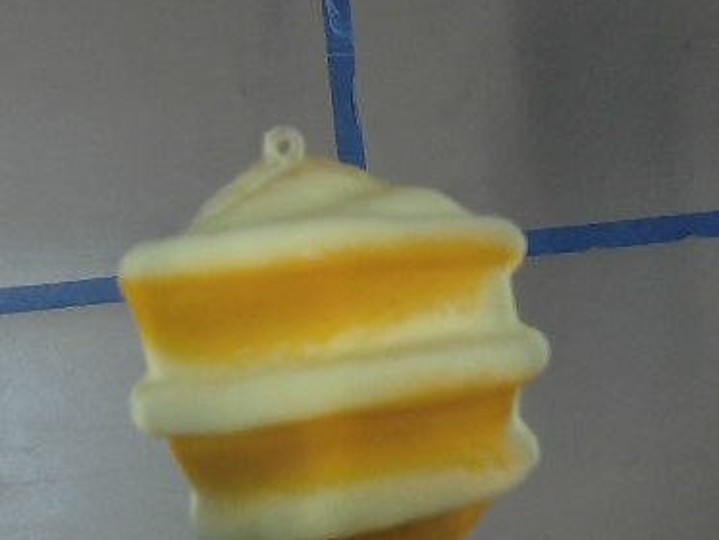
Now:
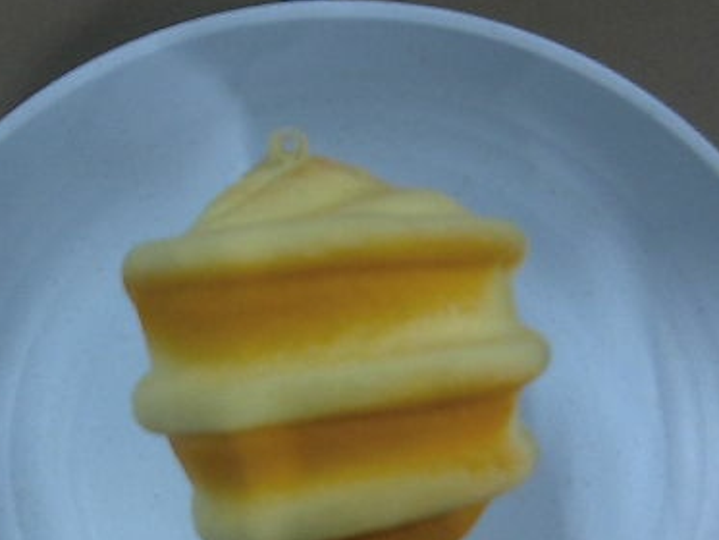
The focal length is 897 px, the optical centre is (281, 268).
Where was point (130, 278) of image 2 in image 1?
moved
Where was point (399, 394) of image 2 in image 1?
moved
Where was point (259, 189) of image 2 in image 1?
moved
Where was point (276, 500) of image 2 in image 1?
moved
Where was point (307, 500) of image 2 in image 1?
moved
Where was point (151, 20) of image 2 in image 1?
out of view
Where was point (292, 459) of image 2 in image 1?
moved
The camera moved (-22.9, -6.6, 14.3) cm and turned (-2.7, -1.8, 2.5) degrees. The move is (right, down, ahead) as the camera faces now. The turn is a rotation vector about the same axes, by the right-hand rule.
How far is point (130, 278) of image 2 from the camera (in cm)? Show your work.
Same point in image 1: it moved, so can't triangulate
Depth by eye ~ 12.3 cm
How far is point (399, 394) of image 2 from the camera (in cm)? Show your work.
Same point in image 1: it moved, so can't triangulate
Depth by eye ~ 11.4 cm
